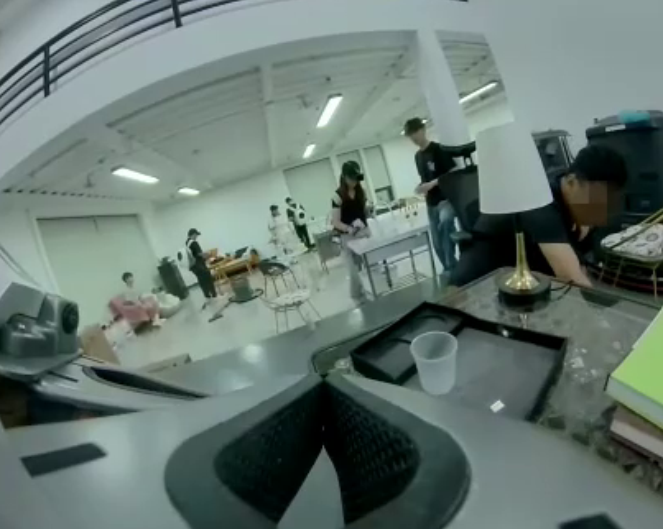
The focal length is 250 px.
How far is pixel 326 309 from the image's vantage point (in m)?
2.73

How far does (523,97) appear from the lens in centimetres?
184.5

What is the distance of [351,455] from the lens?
8.2cm

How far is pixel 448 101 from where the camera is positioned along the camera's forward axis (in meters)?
1.95

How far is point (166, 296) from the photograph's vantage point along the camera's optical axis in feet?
14.30

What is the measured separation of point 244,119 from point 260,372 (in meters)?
3.27

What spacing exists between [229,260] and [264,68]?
3.35 meters

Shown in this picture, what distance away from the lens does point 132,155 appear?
2642 millimetres

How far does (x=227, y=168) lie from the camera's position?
4.34m

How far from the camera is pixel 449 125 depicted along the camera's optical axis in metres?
2.01

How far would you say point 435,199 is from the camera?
2.30 m

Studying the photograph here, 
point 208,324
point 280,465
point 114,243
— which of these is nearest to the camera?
point 280,465

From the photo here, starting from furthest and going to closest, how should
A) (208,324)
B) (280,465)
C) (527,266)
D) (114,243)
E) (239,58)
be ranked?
(114,243) > (208,324) > (239,58) > (527,266) > (280,465)

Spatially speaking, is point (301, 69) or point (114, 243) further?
point (114, 243)

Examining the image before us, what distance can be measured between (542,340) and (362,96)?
4436 millimetres

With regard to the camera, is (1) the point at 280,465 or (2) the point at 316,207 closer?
(1) the point at 280,465

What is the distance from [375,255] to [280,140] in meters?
3.26

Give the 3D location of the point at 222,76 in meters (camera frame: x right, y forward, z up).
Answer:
(-1.096, 2.023, 1.916)

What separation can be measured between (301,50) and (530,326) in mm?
2538

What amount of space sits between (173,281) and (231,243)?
1.45 metres

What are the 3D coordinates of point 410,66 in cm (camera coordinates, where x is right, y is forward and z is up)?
(105.1, 263.5, 256.3)

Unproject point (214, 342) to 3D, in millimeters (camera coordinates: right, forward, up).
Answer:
(-1413, 2796, -962)

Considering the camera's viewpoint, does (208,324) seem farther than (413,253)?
Yes
